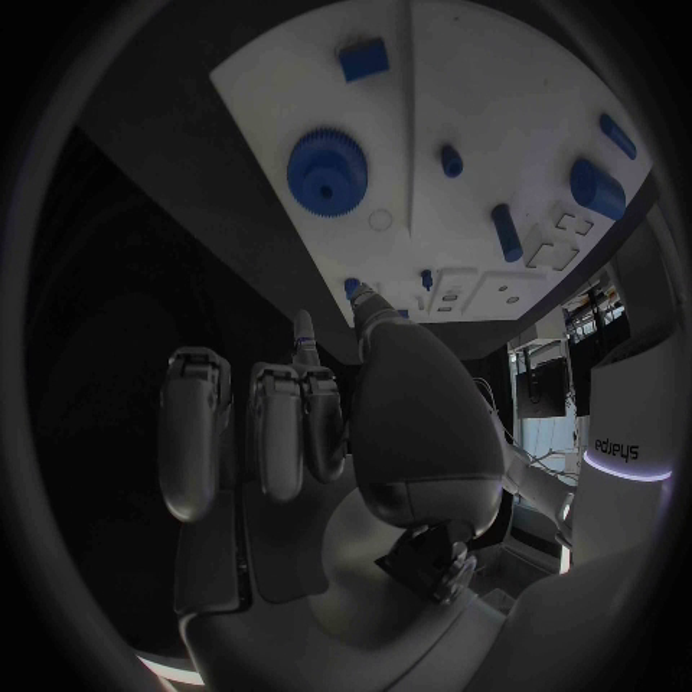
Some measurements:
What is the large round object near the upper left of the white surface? A blue gear
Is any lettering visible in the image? Yes, there is lettering on the pale robot body at the right.
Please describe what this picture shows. A dark, wide-angle view shows a robotic hand reaching toward a white board that holds a toothed wheel and several other blue parts.
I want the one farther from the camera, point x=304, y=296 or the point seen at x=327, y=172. Point x=304, y=296.
